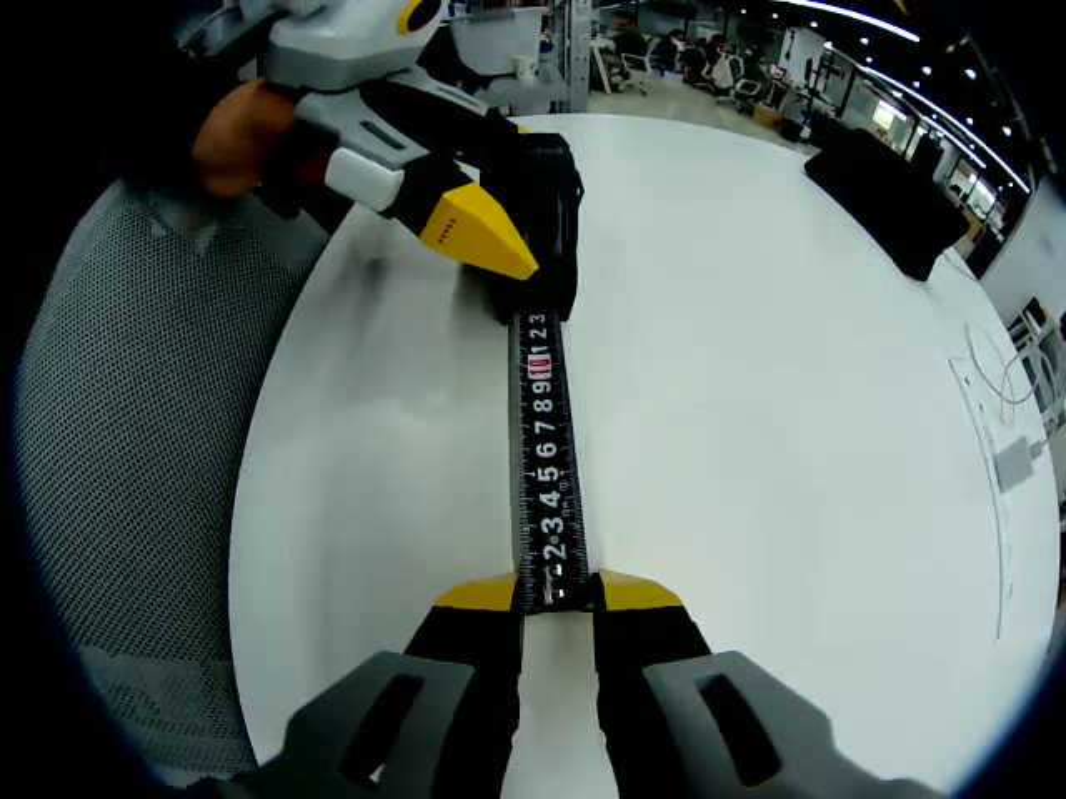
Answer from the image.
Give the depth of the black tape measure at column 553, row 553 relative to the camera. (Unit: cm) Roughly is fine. around 12 cm
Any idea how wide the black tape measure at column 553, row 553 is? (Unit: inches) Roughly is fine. around 1 in
